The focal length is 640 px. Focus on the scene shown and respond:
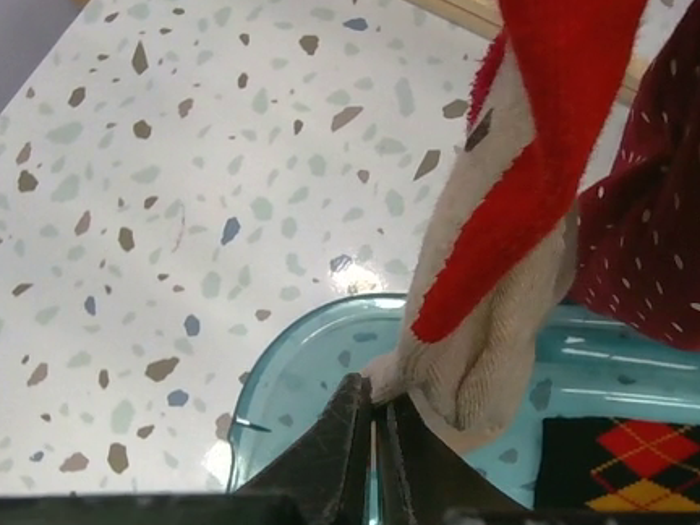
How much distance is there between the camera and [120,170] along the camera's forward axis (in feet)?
1.684

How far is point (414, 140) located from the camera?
453 mm

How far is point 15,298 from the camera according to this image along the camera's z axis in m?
0.501

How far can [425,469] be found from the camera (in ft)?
0.283

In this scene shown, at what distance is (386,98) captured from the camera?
471 mm

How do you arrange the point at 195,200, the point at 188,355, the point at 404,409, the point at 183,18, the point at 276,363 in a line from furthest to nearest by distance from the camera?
1. the point at 183,18
2. the point at 195,200
3. the point at 188,355
4. the point at 276,363
5. the point at 404,409

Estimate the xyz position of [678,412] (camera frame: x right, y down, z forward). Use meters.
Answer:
(0.188, 0.086, 0.350)

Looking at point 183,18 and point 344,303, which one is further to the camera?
point 183,18

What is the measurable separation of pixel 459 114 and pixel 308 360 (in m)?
0.213

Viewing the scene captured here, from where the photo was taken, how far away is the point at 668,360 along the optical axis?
34.8 centimetres

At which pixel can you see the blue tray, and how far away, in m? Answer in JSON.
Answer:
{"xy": [302, 384], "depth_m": 0.350}

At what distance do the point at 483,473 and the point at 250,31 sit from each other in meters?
0.380

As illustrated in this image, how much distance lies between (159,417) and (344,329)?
176 millimetres

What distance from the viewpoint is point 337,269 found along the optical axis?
437 mm

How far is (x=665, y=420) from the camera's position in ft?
1.149

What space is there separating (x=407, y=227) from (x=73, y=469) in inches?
11.28

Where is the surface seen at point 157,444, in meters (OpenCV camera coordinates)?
(-0.131, 0.124, 0.431)

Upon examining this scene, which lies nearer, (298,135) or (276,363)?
(276,363)
